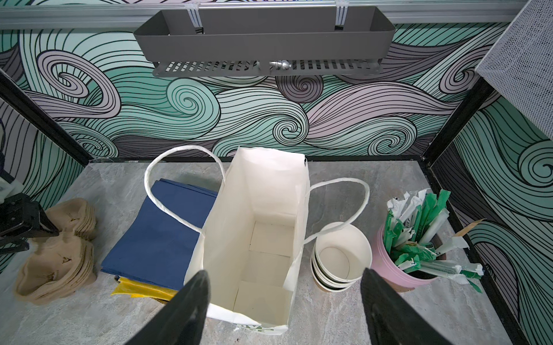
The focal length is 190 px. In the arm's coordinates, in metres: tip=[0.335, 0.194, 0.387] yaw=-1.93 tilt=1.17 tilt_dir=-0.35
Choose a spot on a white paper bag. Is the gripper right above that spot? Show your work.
White paper bag: at (262, 252)
Going straight down, the gripper lands at: (287, 329)
Error right in the picture ≈ -0.058 m
Error up in the picture ≈ 0.140 m
Picture right, in the arm's axes = (cos(yaw), sin(yaw)) = (cos(-1.93), sin(-1.93)) = (-0.352, -0.936)
Picture up, in the arm's axes = (-sin(yaw), cos(yaw)) = (0.936, -0.352)
Move = error right × picture right + error up × picture up = -0.058 × (-0.352, -0.936) + 0.140 × (0.936, -0.352) = (0.151, 0.005) m
New position = tip + move = (0.335, 0.194) + (0.151, 0.005) = (0.486, 0.199) m
Length of the move = √(0.151² + 0.005²) = 0.151 m
Lined up (within 0.02 m)? 0.151 ≥ 0.02, so no
